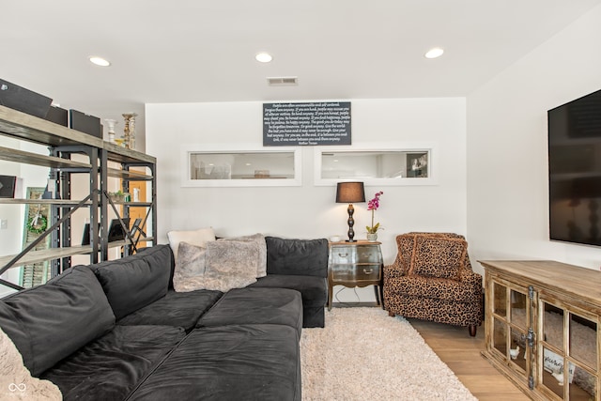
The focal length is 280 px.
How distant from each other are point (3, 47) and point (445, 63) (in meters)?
3.76

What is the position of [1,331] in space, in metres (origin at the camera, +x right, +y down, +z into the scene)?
(-1.11, 0.48, 1.04)

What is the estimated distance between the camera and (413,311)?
2.68 m

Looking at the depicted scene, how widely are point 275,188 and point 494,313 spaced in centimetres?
252

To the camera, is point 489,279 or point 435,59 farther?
point 435,59

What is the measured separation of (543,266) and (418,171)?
5.95ft

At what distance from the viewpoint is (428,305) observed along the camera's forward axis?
262cm

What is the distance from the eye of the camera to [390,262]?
3543 millimetres

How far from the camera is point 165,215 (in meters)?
3.62

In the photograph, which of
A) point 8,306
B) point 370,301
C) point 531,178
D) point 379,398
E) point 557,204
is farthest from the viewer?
point 370,301

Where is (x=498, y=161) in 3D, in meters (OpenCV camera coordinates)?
(2.03, -0.40, 2.89)

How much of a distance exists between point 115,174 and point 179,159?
95cm

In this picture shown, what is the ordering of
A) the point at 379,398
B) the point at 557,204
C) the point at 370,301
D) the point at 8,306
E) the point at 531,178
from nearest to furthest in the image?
the point at 8,306 < the point at 379,398 < the point at 557,204 < the point at 531,178 < the point at 370,301

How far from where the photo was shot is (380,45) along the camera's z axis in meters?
2.30

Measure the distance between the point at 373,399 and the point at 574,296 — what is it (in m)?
1.23

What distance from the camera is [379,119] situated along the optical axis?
11.6ft

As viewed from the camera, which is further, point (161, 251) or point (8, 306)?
point (161, 251)

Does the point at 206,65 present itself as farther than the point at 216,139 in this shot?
No

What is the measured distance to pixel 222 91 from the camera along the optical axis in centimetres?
324

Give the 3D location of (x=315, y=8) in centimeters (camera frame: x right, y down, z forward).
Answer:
(10, -127, 186)

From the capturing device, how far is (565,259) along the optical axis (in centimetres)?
209

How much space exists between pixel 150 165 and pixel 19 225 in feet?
7.74

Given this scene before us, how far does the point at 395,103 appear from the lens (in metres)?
3.53
